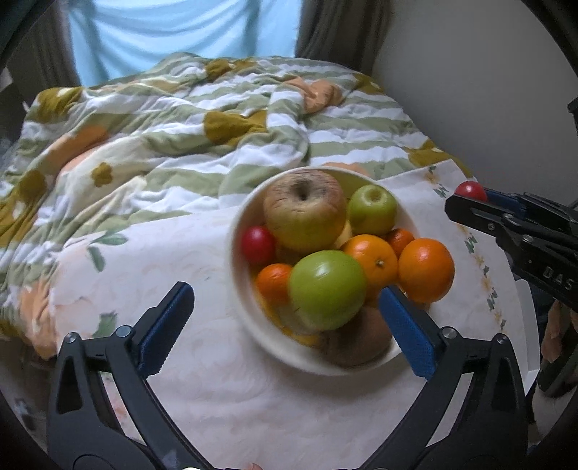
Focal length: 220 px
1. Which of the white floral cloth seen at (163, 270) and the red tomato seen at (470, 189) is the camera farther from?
white floral cloth
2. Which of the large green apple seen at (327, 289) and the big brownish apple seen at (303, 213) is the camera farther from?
big brownish apple
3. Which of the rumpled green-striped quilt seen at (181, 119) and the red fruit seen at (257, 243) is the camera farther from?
rumpled green-striped quilt
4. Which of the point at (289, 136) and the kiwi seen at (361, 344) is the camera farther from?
point at (289, 136)
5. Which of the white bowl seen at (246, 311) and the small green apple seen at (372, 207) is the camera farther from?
small green apple
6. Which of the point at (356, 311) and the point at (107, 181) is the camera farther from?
point at (107, 181)
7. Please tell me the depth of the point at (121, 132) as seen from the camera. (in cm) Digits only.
50.4
